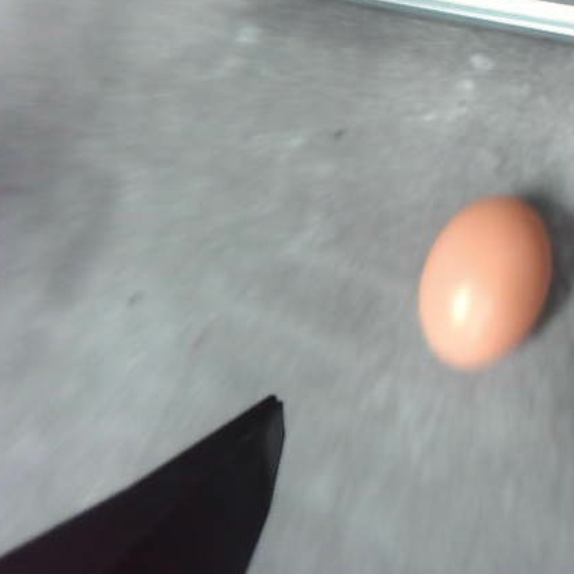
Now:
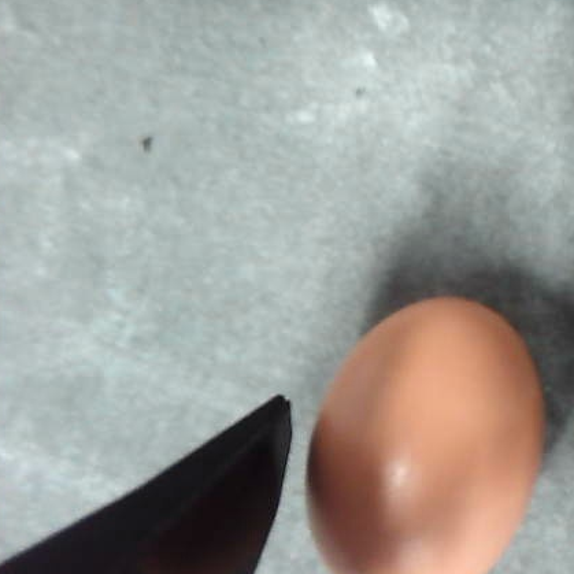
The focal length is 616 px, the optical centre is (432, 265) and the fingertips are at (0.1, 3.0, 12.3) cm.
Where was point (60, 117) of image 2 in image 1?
[291, 121]
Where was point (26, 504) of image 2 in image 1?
[250, 338]
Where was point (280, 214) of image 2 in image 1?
[411, 171]
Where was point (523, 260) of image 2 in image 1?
[551, 192]
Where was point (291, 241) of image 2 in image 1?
[416, 187]
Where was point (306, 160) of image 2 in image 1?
[428, 141]
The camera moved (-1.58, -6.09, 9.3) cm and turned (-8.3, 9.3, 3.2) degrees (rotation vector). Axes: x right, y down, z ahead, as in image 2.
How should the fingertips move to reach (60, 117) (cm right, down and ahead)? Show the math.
Match in image 1: (291, 121)
Lens distortion: small
With the camera's turn undone = (291, 121) rotated by (8.3, -9.3, -3.2) degrees = (160, 24)
Parallax in x = 160 - 60 = 100 px
Pixels from centre = 160 - 432 = -272 px
Depth = (focal length * move right - pixels from centre * move ahead) / parallax = (616 * (-1.58) - (-272) * 9.3) / 100 = (-973.28 - (-2529.6)) / 100 = 1556.32 / 100 = 15.6 cm
Right of the camera = (x - centre x) * depth / focal length = (60 - 432) * 15.6 / 616 = -9.4 cm
Down from the camera = (y - centre y) * depth / focal length = (117 - 265) * 15.6 / 616 = -3.7 cm
From the fingertips = (right, down, depth) - fingertips = (-9.4, -3.7, 15.6) - (0.1, 3.0, 12.3) = (-9.5, -6.7, 3.3) cm
Would closing now pinch that exact spot? no
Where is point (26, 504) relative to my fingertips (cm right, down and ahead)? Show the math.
Match in image 1: (250, 338)
Lens distortion: small
With the camera's turn undone = (250, 338) rotated by (8.3, -9.3, -3.2) degrees = (139, 264)
Parallax in y = 264 - 504 = -240 px
Pixels from centre = 264 - 265 = -1 px
Depth = (focal length * move down - pixels from centre * move ahead) / parallax = (616 * (-6.09) - (-1) * 9.3) / (-240) = (-3751.44 - (-9.3)) / (-240) = -3742.14 / (-240) = 15.6 cm
Right of the camera = (x - centre x) * depth / focal length = (26 - 432) * 15.6 / 616 = -10.3 cm
Down from the camera = (y - centre y) * depth / focal length = (504 - 265) * 15.6 / 616 = 6.1 cm
From the fingertips = (right, down, depth) - fingertips = (-10.3, 6.1, 15.6) - (0.1, 3.0, 12.3) = (-10.4, 3.1, 3.3) cm
Would closing now pinch that exact spot? no
